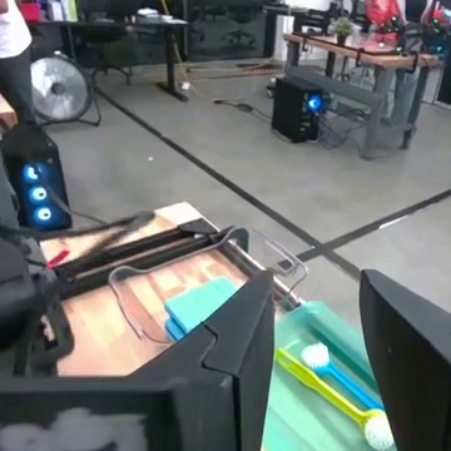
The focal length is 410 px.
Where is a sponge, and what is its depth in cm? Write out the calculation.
Pixel: (191, 307)
Edges: (173, 320), (227, 278)
Size in the image = √((227 − 173)² + (320 − 278)²) = 68 px
Physical size ≈ 10.3 cm
Depth = focal length × physical size / size in the image = 410 × 10.3 / 68 = 62.1 cm
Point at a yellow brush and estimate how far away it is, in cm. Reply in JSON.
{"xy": [371, 420], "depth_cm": 48.8}
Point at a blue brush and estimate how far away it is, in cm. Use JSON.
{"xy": [316, 357], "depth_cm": 56.5}
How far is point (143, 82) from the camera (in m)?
5.107
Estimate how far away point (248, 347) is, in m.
0.067
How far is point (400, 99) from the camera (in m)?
3.591
